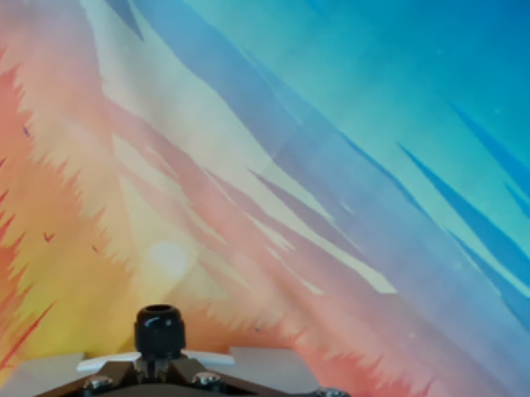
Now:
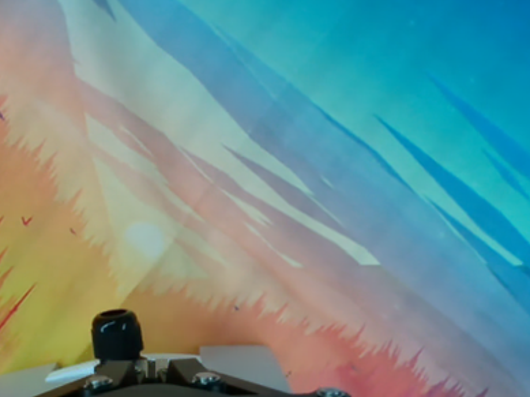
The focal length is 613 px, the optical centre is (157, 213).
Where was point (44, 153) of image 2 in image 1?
[68, 171]
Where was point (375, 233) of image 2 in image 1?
[395, 262]
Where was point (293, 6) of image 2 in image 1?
[324, 33]
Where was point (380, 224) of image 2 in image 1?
[401, 253]
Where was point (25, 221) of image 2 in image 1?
[47, 238]
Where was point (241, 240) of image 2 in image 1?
[262, 264]
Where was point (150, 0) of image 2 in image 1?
[181, 22]
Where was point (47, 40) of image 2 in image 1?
[75, 58]
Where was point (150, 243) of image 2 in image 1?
[171, 264]
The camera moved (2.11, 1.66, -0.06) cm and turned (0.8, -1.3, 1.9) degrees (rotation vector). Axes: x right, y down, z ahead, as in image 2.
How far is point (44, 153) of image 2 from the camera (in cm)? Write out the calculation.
Match in image 1: (68, 171)
Lens distortion: small
Without the rotation = (68, 171) rotated by (-0.8, 1.3, -1.9) degrees = (81, 182)
Shift in x = 81 - 44 = 37 px
Pixels from centre = 81 - 157 = -76 px
Depth = (focal length * move right - pixels from centre * move ahead) / shift = (613 * 2.11 - (-76) * (-0.06)) / 37 = (1293.43 - 4.56) / 37 = 1288.87 / 37 = 34.8 cm
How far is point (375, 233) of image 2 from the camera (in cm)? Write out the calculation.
Match in image 1: (395, 262)
Lens distortion: small
Without the rotation = (395, 262) rotated by (-0.8, 1.3, -1.9) degrees = (413, 263)
Shift in x = 413 - 375 = 38 px
Pixels from centre = 413 - 157 = 256 px
Depth = (focal length * move right - pixels from centre * move ahead) / shift = (613 * 2.11 - 256 * (-0.06)) / 38 = (1293.43 - (-15.36)) / 38 = 1308.79 / 38 = 34.4 cm
